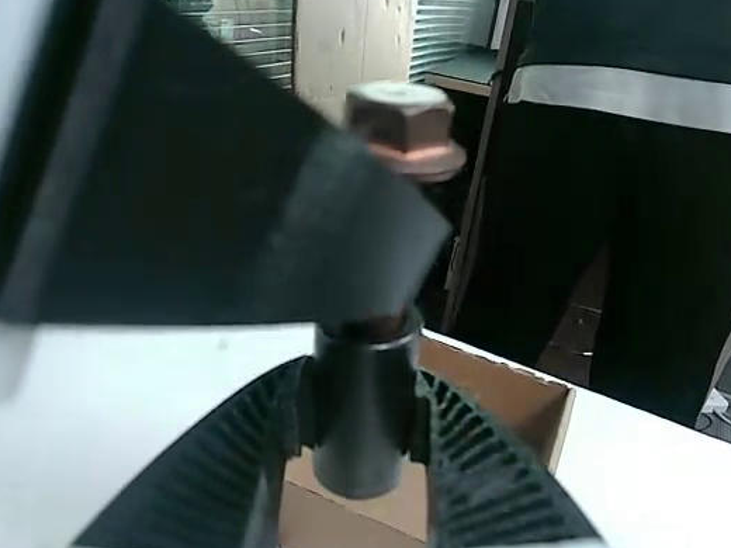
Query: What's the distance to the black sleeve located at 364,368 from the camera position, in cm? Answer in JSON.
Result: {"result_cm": 12.4}
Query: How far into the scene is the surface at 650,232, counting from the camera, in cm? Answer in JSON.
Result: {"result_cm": 87.4}
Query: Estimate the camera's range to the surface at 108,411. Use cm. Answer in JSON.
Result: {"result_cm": 40.6}
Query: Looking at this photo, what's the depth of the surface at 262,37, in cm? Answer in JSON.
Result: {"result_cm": 109.6}
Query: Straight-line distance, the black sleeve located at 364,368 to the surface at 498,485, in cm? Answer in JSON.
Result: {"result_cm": 3.7}
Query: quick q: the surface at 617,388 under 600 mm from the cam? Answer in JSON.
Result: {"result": false}
